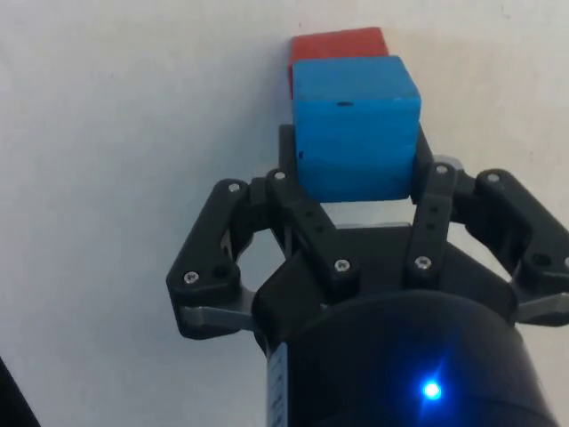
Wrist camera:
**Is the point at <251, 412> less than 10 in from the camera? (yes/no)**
No

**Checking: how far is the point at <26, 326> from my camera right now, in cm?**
45 cm

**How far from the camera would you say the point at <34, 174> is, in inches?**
14 in

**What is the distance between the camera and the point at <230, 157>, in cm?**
35 cm

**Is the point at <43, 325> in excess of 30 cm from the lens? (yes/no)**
Yes

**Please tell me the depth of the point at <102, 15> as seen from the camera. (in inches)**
12 in

